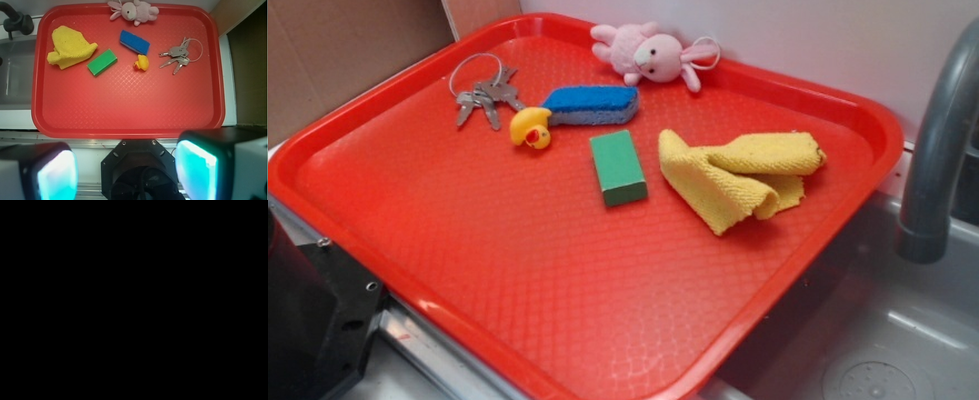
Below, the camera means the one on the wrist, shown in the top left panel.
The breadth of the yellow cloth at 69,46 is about seventy-eight millimetres.
